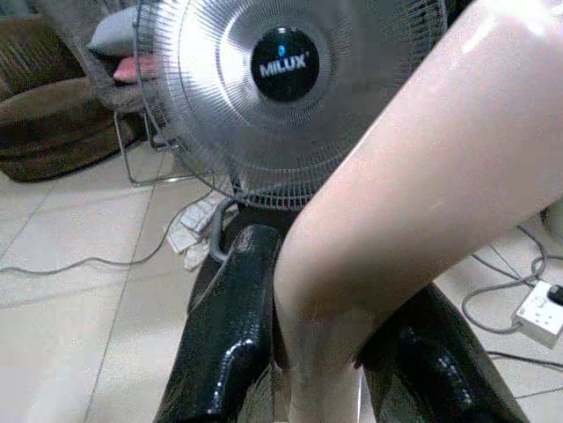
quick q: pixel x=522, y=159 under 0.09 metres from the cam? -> Yes
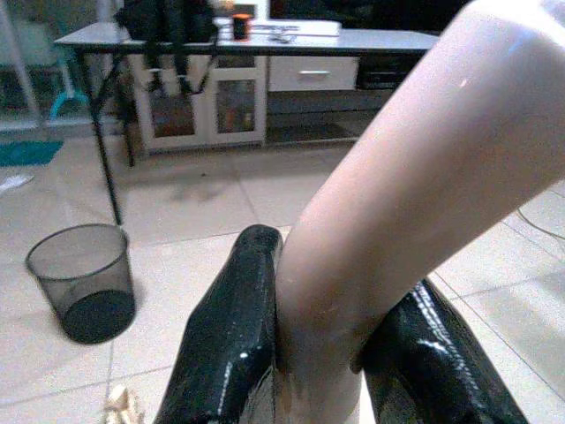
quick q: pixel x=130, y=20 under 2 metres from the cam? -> Yes
